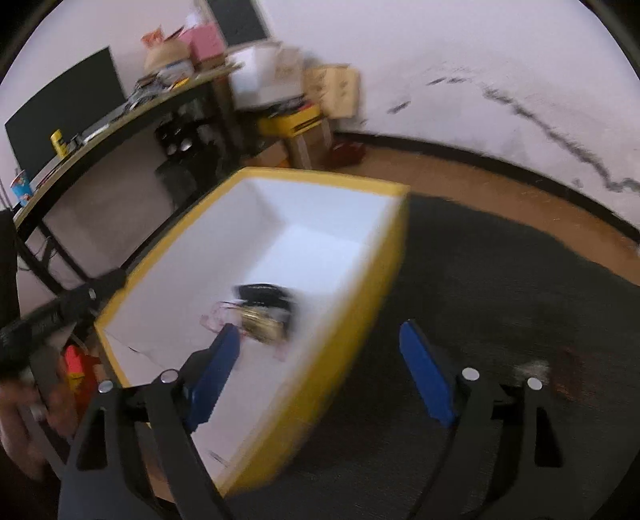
Calculate the distance from the gold ornament @ (264, 326) to the surface at (497, 217). ~39.2 centimetres
What's the range from the camera to the gold ornament @ (264, 326)? The gold ornament @ (264, 326) sits about 24.7 centimetres away.
Is the surface at (310, 146) nearer than 50 centimetres to the camera or not? no
which of the surface at (524, 291) and the surface at (209, 253) does the camera see from farther away the surface at (209, 253)
Let me know the depth of the surface at (136, 367). The surface at (136, 367) sits about 21.9 centimetres away.
camera to the surface at (345, 66) distance pls Close to 109.9 centimetres.
How far off is the surface at (497, 217) from whoever took this picture? Estimated at 33.2 centimetres.
